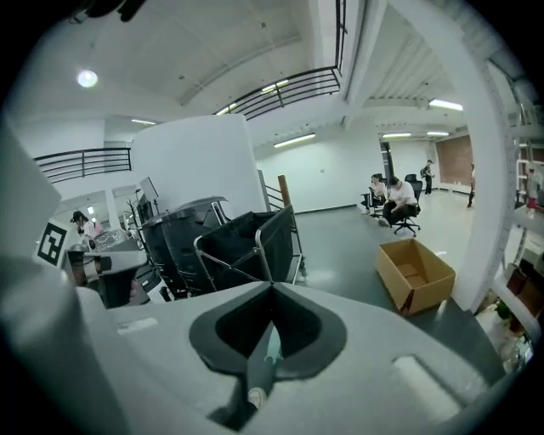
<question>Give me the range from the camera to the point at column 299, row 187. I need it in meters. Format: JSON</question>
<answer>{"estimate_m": 3.88}</answer>
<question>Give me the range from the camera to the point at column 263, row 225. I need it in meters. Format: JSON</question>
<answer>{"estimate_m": 0.68}</answer>
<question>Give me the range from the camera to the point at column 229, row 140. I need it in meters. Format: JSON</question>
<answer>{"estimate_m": 1.37}</answer>
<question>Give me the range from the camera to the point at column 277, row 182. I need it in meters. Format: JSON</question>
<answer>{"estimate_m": 4.05}</answer>
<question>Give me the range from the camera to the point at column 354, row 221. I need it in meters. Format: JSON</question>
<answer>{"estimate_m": 2.47}</answer>
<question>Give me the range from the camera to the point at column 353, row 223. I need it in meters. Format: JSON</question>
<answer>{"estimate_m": 2.39}</answer>
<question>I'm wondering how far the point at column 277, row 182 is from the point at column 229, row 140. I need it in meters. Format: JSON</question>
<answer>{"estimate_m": 2.78}</answer>
